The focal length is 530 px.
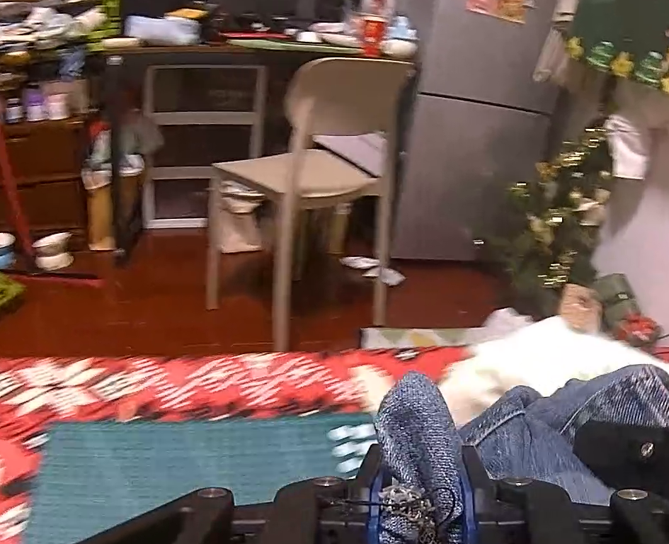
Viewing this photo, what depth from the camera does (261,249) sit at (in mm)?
1888

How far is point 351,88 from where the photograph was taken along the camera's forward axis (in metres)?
1.102

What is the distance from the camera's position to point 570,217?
4.946 feet

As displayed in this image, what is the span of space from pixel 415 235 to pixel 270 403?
4.737 feet

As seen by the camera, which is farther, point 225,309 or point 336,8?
point 336,8

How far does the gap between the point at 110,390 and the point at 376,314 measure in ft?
3.687

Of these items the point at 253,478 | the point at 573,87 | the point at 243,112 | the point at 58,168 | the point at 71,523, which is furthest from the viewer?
the point at 243,112

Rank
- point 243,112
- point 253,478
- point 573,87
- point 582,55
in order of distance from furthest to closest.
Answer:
point 243,112 → point 573,87 → point 582,55 → point 253,478

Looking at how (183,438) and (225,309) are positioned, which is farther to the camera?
(225,309)

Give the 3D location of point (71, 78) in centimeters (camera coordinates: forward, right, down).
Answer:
(155.7, -91.3, -66.9)

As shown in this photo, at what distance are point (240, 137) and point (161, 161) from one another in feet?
1.038

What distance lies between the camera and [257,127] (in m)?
1.931

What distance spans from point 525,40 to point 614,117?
430 mm

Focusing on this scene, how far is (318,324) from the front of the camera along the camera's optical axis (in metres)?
1.515

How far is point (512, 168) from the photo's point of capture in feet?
5.800

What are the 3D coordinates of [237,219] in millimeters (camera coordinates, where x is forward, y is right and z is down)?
(1829, -342, -187)

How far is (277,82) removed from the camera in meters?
1.854

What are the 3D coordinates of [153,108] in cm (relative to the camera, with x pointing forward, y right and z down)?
(185.0, -69.4, -62.3)

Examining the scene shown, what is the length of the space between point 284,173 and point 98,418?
0.969 meters

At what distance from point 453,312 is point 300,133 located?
0.816 m

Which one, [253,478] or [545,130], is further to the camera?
[545,130]

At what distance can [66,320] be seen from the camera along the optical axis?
56.70 inches

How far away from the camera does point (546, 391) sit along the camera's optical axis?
364 millimetres
